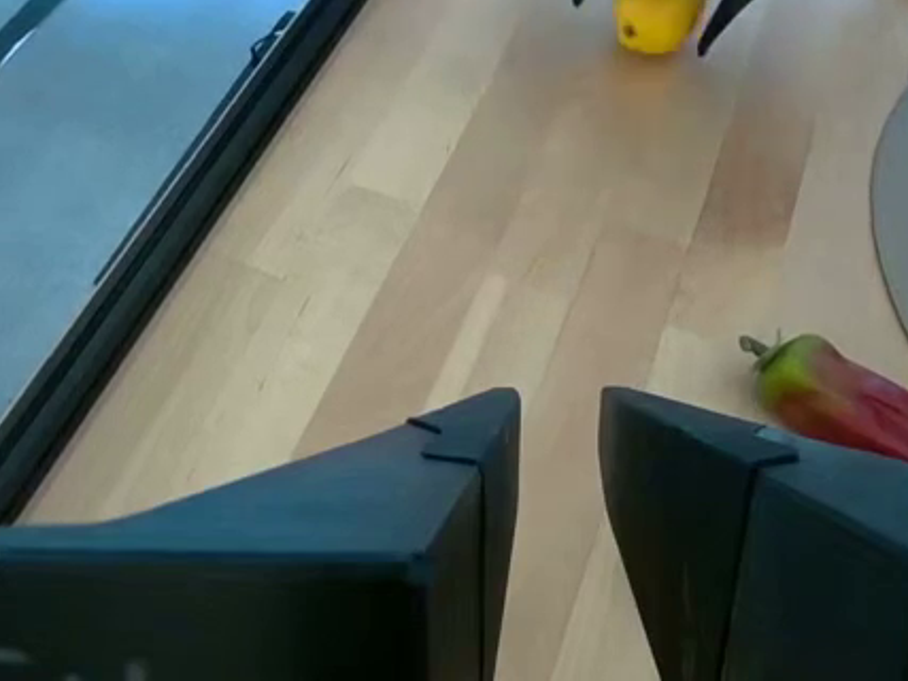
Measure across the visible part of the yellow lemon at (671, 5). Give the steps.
Real size ≈ 5.3 cm
Endpoints: (615, 5), (704, 5)
Size in the image = 704 - 615 = 89 px
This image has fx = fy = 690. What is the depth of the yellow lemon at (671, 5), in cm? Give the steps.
Depth = focal length · real size / size in the image = 690 · 5.3 / 89 = 41.1 cm
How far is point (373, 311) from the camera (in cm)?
35.8
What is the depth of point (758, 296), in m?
0.361
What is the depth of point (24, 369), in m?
1.266
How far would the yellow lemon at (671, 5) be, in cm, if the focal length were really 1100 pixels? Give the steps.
Depth = focal length · real size / size in the image = 1100 · 5.3 / 89 = 65.5 cm
